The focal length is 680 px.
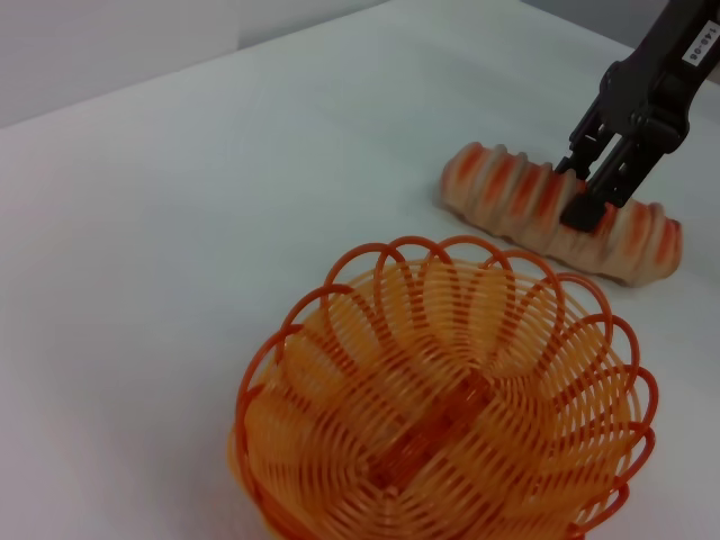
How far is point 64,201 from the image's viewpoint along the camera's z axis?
0.347 metres

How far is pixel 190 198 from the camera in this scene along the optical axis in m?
0.369

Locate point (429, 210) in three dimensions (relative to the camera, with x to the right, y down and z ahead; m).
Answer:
(0.046, -0.037, 0.408)

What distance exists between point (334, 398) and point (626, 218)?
20.5cm

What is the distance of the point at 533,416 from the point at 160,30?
33.0 centimetres

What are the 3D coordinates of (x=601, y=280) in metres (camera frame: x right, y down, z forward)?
(0.141, 0.004, 0.390)

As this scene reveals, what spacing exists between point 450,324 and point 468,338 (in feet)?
0.034

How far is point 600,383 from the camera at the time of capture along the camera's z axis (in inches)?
11.26

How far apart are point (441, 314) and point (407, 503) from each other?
0.300ft

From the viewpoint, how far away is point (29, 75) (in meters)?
0.379

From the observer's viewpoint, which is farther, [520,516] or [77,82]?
[77,82]

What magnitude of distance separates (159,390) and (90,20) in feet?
0.776

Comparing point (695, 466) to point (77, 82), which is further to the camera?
point (77, 82)

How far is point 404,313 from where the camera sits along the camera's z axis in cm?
30.1

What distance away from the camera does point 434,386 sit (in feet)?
0.948

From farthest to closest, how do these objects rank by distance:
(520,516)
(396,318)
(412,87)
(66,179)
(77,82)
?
(412,87), (77,82), (66,179), (396,318), (520,516)

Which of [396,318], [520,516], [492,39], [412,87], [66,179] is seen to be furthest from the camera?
[492,39]

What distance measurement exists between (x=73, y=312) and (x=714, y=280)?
0.356 meters

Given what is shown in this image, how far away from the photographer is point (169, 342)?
0.292 m

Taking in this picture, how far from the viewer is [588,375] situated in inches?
11.37

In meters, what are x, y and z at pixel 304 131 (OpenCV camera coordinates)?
(-0.031, -0.093, 0.448)

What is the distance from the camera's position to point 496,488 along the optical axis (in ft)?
0.847

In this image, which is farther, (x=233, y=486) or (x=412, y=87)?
(x=412, y=87)
